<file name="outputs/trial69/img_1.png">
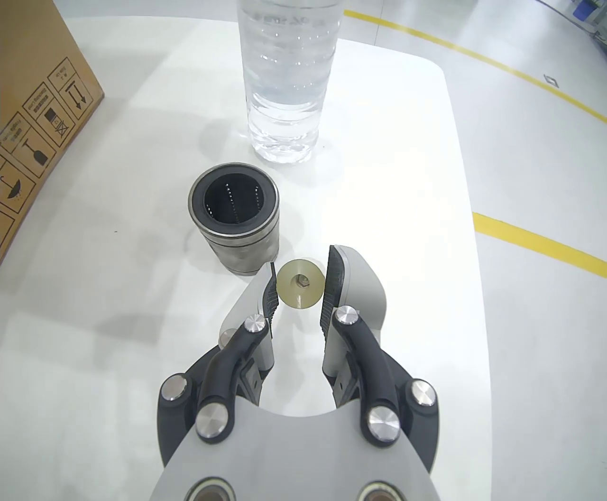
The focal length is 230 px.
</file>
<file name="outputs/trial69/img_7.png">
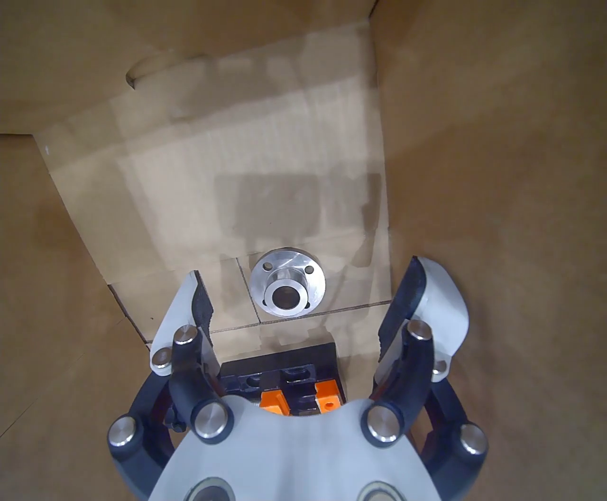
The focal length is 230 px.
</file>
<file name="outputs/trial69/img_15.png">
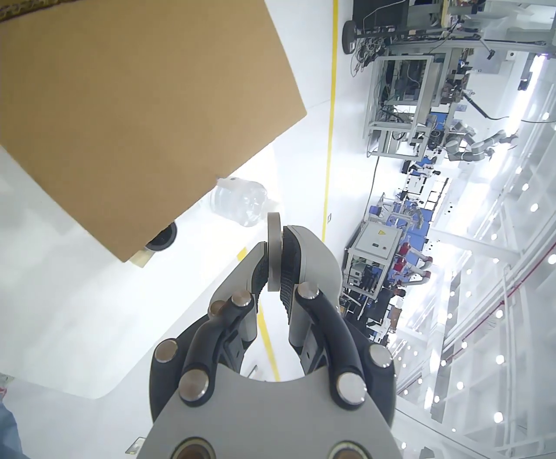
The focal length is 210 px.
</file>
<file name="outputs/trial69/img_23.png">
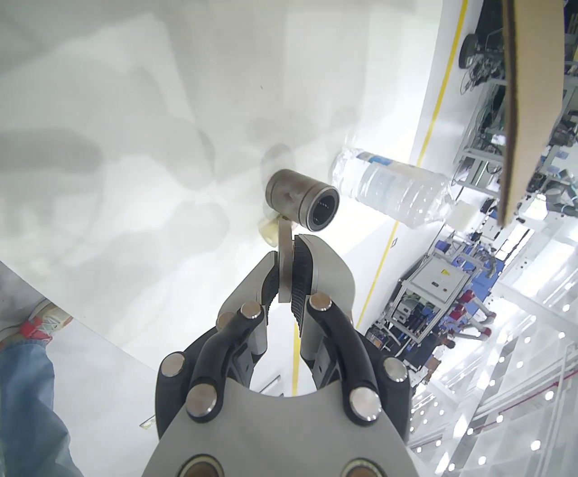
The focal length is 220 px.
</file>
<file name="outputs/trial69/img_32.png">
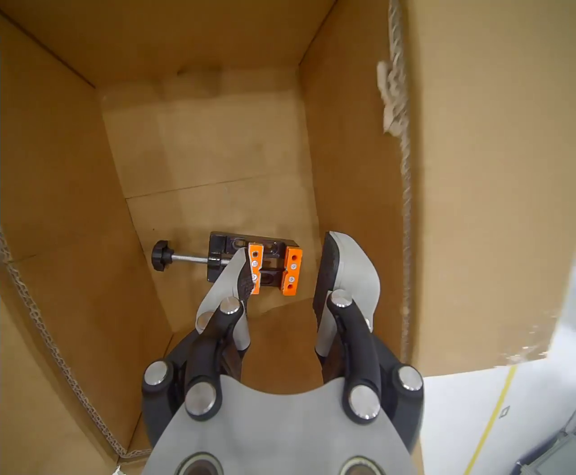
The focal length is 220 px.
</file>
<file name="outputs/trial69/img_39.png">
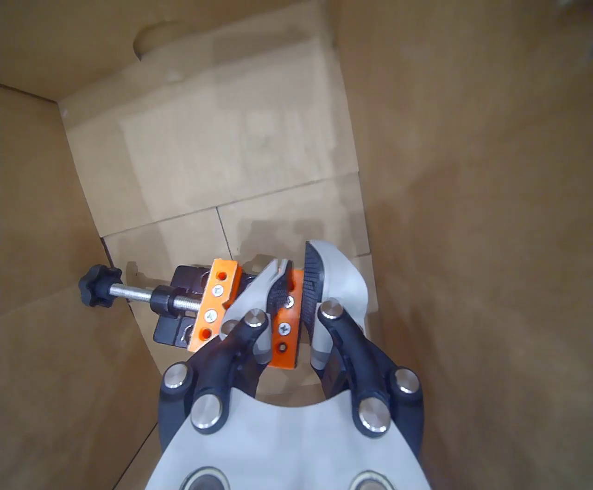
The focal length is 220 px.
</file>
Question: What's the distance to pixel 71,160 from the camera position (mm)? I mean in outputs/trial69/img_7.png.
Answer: The camera sees pixel 71,160 at a depth of 141 millimetres.

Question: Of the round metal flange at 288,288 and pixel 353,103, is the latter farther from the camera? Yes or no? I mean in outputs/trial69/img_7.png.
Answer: No

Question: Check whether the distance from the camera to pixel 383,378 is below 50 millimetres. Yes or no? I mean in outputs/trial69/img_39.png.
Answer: No

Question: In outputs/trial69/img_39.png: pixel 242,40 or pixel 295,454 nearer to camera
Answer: Between pixel 295,454 and pixel 242,40, the nearer to the camera turns out to be pixel 295,454.

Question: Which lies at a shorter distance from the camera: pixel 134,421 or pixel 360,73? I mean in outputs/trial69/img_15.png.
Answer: Depth-wise, of pixel 134,421 and pixel 360,73, the nearer is pixel 134,421.

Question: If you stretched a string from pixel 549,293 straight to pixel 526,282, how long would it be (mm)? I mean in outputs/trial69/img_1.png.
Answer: The segment joining pixel 549,293 and pixel 526,282 has a length of 114 millimetres.

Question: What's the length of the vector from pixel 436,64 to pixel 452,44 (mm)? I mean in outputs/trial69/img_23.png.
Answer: Taking depth into account, pixel 436,64 and pixel 452,44 are 279 millimetres apart.

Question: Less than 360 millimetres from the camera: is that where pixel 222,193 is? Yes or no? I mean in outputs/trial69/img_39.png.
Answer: Yes

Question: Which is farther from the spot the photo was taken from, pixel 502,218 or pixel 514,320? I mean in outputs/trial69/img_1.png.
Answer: Depth comparison of pixel 502,218 and pixel 514,320: the farther is pixel 502,218.

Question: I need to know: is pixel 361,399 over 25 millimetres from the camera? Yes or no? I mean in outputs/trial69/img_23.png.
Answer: Yes

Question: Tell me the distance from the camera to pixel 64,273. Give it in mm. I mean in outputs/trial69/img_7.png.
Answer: From the lens, pixel 64,273 is about 151 millimetres away.

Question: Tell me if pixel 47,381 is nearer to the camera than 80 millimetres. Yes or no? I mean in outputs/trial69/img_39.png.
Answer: No

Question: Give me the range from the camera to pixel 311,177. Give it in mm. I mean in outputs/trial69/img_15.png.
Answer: The distance from the camera to pixel 311,177 is 2169 millimetres.

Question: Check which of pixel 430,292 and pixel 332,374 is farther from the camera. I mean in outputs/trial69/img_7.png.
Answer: Of pixel 430,292 and pixel 332,374, the one sitting further away is pixel 332,374.

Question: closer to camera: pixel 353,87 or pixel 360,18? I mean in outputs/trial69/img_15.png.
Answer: Between pixel 353,87 and pixel 360,18, the lens is nearest to pixel 360,18.

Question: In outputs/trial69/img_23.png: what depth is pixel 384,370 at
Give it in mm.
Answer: As far as I can tell, pixel 384,370 is 75 millimetres from the camera.

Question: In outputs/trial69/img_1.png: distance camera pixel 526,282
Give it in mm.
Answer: Measured from the camera, pixel 526,282 is 903 millimetres away.

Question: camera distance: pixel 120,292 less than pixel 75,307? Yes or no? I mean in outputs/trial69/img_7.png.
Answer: No

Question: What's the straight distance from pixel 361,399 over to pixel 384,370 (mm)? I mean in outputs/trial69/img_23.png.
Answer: Measured in 3D, the distance from pixel 361,399 to pixel 384,370 is 18 millimetres.

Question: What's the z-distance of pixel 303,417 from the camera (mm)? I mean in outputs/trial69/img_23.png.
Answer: The distance between the lens and pixel 303,417 is 60 millimetres.

